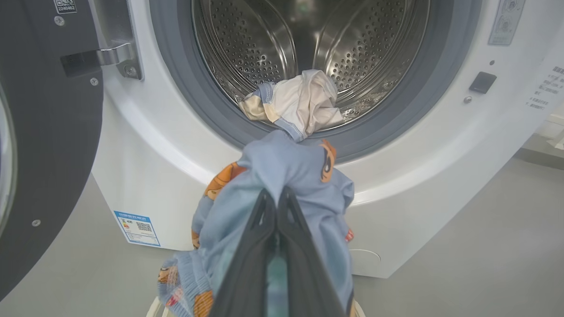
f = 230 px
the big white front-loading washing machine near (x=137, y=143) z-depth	30.9 centimeters
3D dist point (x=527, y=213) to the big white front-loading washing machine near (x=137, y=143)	124.7 centimeters
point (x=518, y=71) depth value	23.6 centimeters
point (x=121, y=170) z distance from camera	34.1 centimeters
